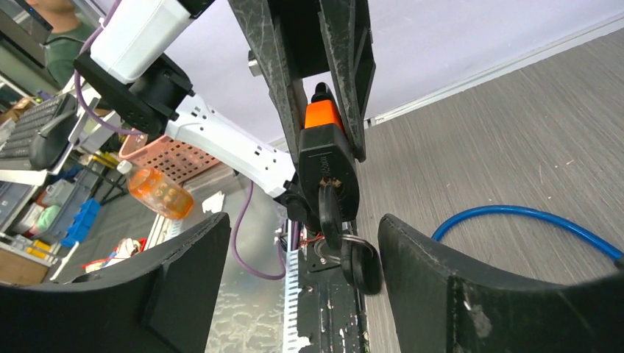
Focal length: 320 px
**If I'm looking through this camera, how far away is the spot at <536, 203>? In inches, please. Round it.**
Approximately 18 in.

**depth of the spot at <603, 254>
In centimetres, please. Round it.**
That's 37 cm.

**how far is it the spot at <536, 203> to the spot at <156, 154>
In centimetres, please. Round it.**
Roughly 86 cm.

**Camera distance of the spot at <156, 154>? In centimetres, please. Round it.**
I'd say 87 cm.

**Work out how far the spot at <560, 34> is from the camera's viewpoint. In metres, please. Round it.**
Close to 0.66 m.

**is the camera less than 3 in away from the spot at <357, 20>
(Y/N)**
N

